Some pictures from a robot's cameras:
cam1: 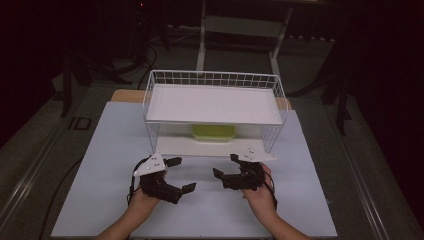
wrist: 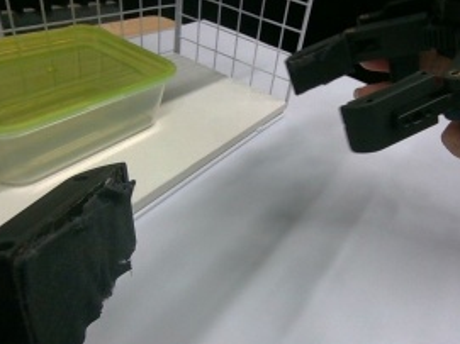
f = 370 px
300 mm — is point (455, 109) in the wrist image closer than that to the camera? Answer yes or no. Yes
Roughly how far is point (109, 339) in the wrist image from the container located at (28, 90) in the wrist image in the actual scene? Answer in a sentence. A string stretched from point (109, 339) in the wrist image to the container located at (28, 90) in the wrist image would measure 223 mm.
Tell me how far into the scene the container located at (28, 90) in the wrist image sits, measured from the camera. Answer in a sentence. The container located at (28, 90) in the wrist image has a depth from the camera of 321 mm.
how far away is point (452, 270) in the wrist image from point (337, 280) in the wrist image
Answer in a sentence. Measured point to point, point (337, 280) in the wrist image and point (452, 270) in the wrist image are 94 mm apart.
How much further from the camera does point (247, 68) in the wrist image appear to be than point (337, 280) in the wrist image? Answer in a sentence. The difference in camera distance, point (247, 68) in the wrist image minus point (337, 280) in the wrist image, is 231 mm.
